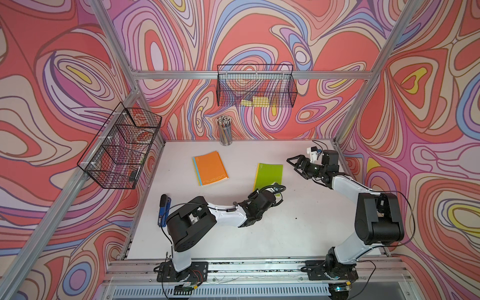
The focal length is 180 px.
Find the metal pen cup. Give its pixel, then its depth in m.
(225, 126), 1.090 m
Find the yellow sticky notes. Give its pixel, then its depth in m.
(261, 102), 0.841 m
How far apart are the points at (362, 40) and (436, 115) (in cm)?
44.2
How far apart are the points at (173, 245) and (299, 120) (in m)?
0.98
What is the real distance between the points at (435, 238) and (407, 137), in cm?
37.5
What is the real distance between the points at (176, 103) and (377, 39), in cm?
102.8
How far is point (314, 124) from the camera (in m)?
1.17
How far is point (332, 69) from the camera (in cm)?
91.8
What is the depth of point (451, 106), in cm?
58.2
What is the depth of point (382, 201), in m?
0.51
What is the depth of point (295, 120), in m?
1.16
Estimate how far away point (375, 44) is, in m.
0.83
